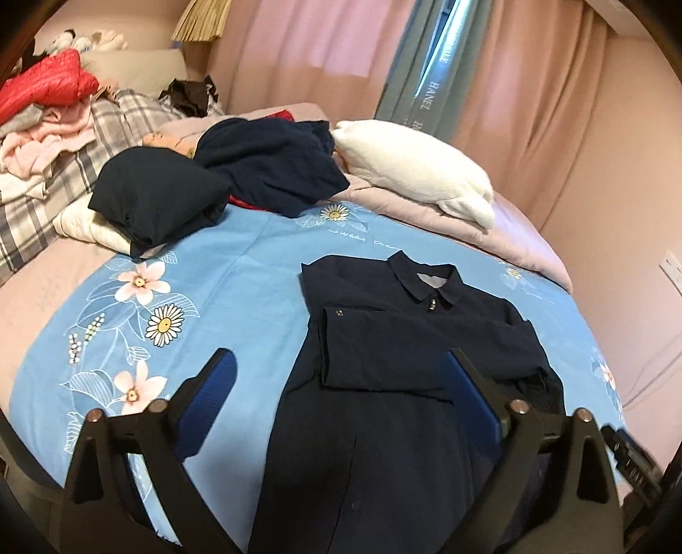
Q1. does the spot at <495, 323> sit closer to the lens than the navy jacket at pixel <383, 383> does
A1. no

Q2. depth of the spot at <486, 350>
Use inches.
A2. 14.4 in

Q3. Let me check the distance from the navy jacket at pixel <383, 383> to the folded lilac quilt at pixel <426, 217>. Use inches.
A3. 21.9 in

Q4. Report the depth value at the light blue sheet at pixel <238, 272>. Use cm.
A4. 41.8 cm

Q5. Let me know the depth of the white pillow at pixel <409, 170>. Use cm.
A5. 67.0 cm

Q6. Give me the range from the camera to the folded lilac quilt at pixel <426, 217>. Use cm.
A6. 72.1 cm

